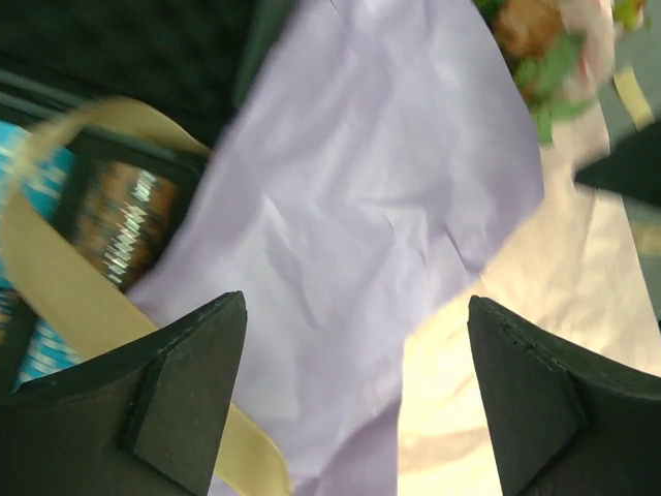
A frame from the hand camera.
Between the spot at pixel (51, 268) and the spot at pixel (417, 316), the greater distance from the camera belongs to the spot at pixel (417, 316).
Of the spot at pixel (477, 402) and the spot at pixel (297, 138), the shallower in depth is the spot at pixel (297, 138).
Seen from the camera, the spot at pixel (131, 41) lies at a depth of 22 cm.
As far as I can tell, the spot at pixel (115, 154) is 22 cm from the camera.
